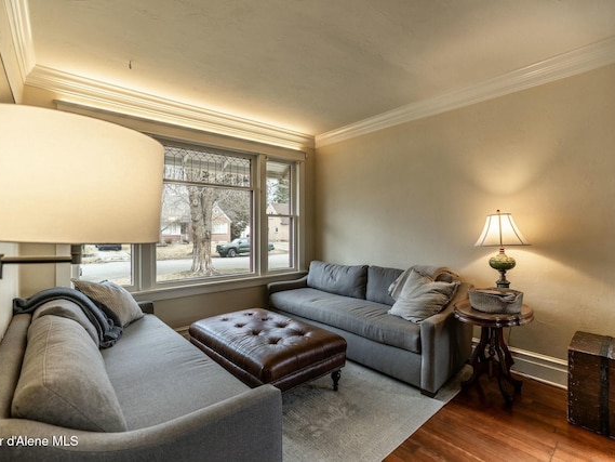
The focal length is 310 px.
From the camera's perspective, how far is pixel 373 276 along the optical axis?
3.44 meters

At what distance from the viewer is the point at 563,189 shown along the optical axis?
242 centimetres

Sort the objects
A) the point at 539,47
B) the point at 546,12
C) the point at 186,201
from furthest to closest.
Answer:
the point at 186,201, the point at 539,47, the point at 546,12

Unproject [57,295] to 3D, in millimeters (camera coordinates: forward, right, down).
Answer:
(2054, -1622, 422)

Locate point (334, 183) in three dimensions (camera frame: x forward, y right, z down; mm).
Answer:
(4276, 374, -653)

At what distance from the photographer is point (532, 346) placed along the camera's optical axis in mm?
2585

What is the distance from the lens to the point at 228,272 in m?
3.83

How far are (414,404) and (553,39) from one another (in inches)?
108

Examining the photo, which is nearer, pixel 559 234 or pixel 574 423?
pixel 574 423

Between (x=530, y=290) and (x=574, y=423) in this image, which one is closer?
(x=574, y=423)

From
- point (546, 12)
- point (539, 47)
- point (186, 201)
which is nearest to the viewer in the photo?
point (546, 12)

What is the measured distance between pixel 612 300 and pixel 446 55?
2.16 m

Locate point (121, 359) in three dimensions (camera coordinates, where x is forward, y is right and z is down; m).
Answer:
(1.86, -1.10, 0.76)

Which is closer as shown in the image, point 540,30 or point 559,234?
point 540,30

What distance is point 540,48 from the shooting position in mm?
2242

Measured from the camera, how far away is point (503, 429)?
1.94 metres

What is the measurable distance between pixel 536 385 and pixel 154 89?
165 inches

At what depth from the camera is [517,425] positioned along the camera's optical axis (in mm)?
1971

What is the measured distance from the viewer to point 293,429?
1.95 metres

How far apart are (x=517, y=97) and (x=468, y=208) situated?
3.31 feet

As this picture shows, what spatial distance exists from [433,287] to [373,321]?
0.60 metres

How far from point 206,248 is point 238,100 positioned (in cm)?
167

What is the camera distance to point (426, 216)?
10.8 ft
